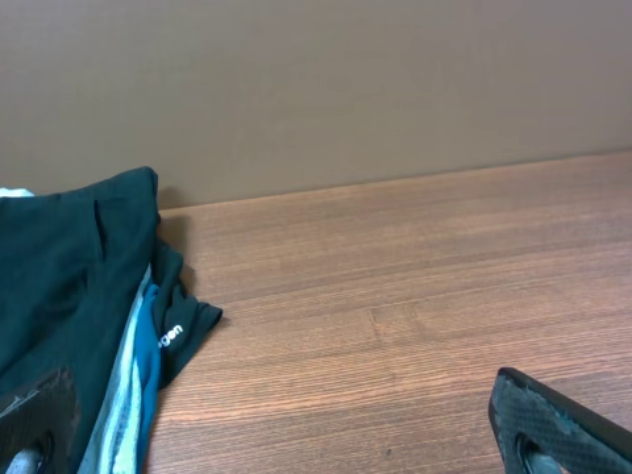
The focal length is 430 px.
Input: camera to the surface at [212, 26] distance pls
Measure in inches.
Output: 19.6
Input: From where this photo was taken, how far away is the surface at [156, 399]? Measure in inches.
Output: 11.9
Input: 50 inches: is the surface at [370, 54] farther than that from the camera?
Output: nope
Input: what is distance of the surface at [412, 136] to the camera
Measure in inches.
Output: 24.0
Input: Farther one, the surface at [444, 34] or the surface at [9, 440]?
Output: surface at [444, 34]
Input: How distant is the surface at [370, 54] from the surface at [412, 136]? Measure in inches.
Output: 5.1
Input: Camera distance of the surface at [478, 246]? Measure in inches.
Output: 18.3
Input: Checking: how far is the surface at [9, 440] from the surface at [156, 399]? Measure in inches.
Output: 10.0
